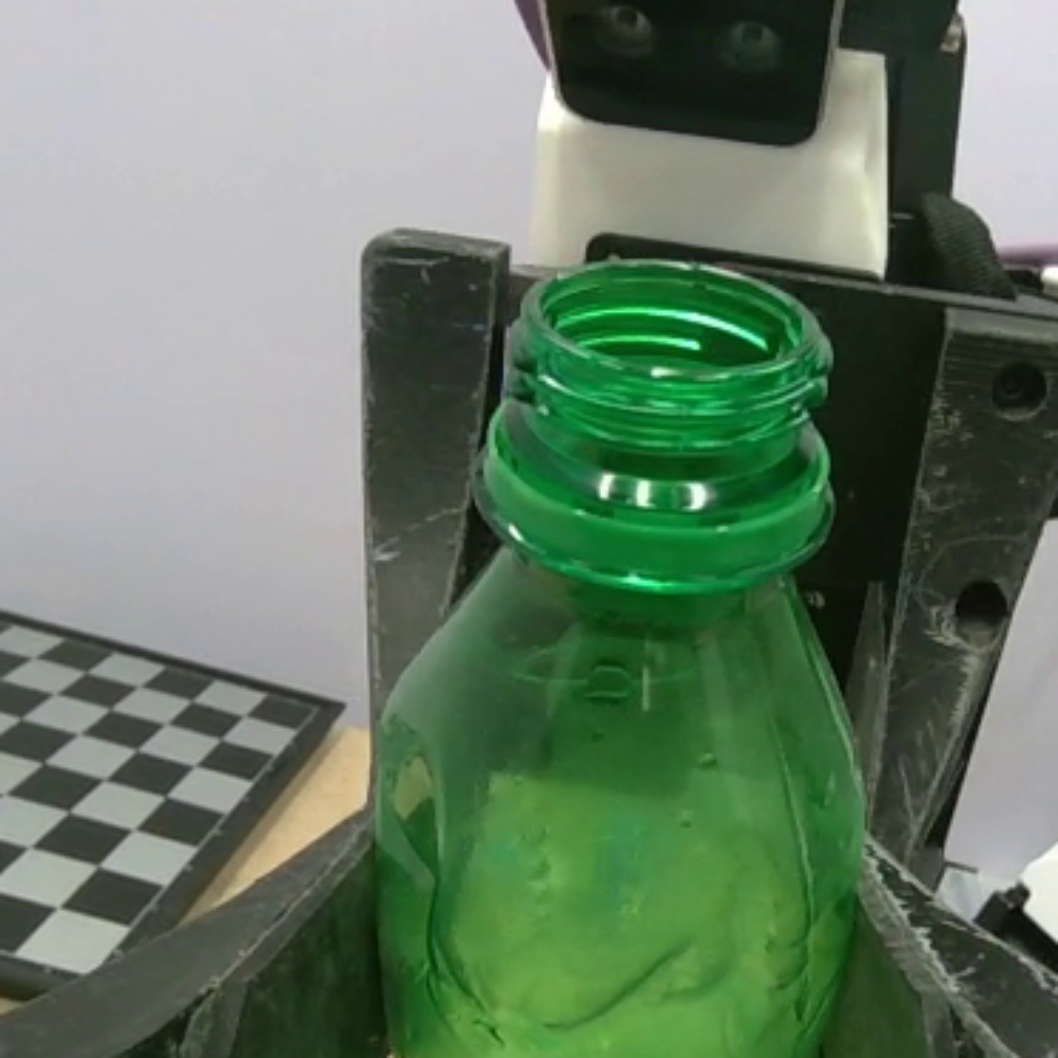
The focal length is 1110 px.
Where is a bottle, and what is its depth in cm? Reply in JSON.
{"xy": [621, 797], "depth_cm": 9.7}
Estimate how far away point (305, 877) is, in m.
0.12
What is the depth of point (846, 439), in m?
0.17
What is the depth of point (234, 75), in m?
0.66
